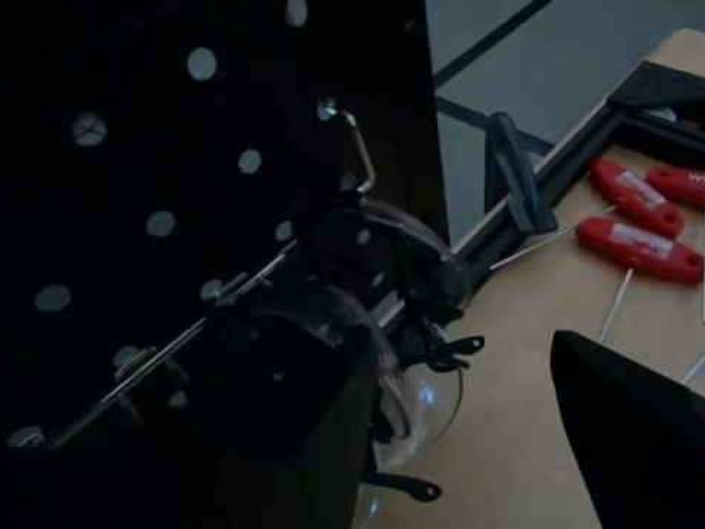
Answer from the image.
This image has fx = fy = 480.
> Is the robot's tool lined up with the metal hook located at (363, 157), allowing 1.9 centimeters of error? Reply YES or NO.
NO.
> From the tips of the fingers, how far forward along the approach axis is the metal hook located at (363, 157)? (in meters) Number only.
0.089
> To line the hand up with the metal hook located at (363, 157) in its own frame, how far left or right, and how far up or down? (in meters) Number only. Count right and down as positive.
-0.031, -0.033
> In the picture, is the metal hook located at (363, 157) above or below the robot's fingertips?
Above.
